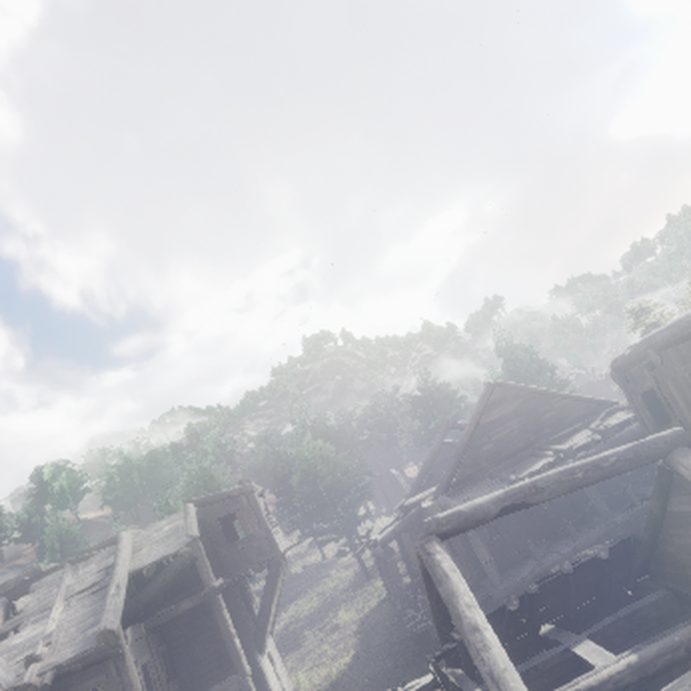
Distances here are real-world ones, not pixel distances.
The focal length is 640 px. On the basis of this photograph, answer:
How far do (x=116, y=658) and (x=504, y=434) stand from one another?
15503mm

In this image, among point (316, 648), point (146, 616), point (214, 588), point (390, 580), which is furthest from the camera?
point (316, 648)

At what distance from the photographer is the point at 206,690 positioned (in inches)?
934

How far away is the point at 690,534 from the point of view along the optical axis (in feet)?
40.4

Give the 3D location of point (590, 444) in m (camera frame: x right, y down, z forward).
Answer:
(9.06, 3.49, 24.20)

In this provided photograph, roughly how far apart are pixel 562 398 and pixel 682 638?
645 inches

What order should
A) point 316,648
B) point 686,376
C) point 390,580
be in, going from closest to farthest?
point 686,376 < point 390,580 < point 316,648

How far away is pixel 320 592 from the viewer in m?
43.5

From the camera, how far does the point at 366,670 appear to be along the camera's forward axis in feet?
93.9

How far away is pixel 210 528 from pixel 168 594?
374 cm

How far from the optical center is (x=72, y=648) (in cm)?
1951

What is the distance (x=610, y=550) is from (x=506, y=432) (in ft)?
40.2

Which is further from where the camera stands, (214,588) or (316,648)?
(316,648)

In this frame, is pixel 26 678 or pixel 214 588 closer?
pixel 26 678

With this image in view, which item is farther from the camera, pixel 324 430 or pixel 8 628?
pixel 324 430

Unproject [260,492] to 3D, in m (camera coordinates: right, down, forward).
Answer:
(-3.48, 5.84, 27.51)

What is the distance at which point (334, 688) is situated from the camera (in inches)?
1163

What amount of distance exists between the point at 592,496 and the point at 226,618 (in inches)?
516

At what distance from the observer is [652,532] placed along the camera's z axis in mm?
13504

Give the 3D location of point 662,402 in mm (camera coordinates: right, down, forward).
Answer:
(7818, 1307, 15969)

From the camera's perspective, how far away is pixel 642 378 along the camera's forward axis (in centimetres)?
1644

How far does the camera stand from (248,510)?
83.6 ft

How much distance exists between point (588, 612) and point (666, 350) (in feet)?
20.6
